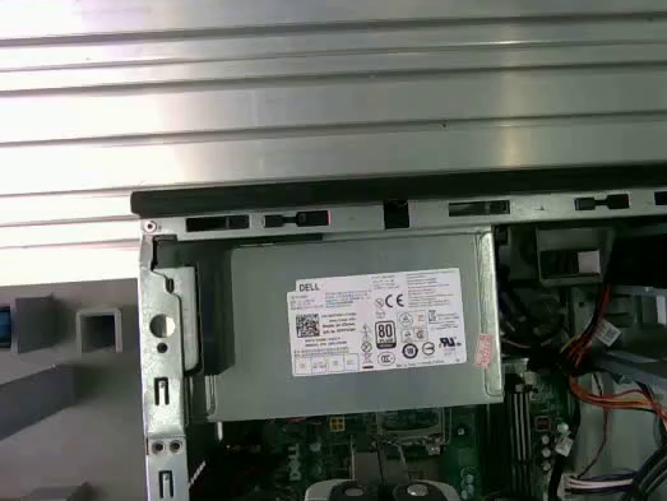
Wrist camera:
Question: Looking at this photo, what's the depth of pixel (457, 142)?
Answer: Roughly 386 millimetres from the viewpoint.

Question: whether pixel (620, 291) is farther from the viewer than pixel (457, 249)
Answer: Yep.

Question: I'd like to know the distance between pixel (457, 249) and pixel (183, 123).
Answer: Roughly 255 millimetres.

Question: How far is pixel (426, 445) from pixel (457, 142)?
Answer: Close to 226 millimetres.

